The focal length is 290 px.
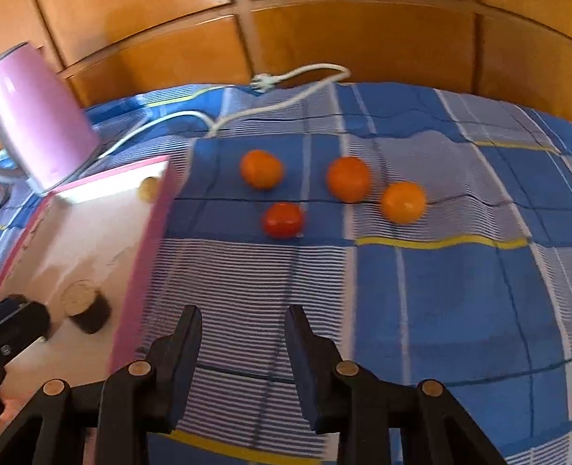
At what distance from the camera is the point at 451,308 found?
16.9 cm

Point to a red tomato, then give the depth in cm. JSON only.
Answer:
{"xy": [283, 220], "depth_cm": 21.8}

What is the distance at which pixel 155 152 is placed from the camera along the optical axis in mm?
321

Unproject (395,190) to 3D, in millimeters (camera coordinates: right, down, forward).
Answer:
(87, -33, 218)

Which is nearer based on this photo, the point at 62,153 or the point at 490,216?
the point at 490,216

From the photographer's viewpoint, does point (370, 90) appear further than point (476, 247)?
Yes

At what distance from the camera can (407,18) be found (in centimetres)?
33.1

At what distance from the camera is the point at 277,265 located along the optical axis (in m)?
0.212

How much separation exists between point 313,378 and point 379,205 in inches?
7.66

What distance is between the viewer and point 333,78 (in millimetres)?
285

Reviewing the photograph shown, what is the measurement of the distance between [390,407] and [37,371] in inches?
9.81

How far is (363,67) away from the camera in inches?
15.89

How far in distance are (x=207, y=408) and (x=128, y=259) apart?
0.148m

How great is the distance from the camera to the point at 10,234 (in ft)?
0.970

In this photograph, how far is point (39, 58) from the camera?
248 millimetres

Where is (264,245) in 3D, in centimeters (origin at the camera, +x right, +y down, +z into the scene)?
(-1.7, 1.0, 22.9)

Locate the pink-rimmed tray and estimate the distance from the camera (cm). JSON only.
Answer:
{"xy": [149, 245], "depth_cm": 21.1}

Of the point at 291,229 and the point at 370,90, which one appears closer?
the point at 291,229

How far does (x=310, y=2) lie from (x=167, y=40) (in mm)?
242
